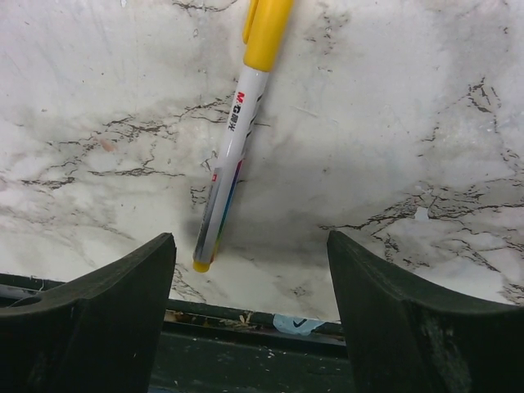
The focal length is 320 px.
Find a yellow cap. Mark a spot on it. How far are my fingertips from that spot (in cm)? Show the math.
Where the fingertips would meet: pixel (251, 240), depth: about 14.9 cm
Yellow cap: pixel (264, 28), depth: about 10.8 cm
Ahead = object depth - fingertip depth = 10.8 - 14.9 = -4.1 cm
Right of the fingertips: about 0.6 cm
Down from the fingertips: about -7.7 cm
Distance = sqrt(ahead^2 + right^2 + down^2) = sqrt((-4.1)^2 + 0.6^2 + (-7.7)^2) = 8.7 cm
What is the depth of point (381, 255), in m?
0.152
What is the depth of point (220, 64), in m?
0.123
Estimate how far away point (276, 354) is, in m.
0.197
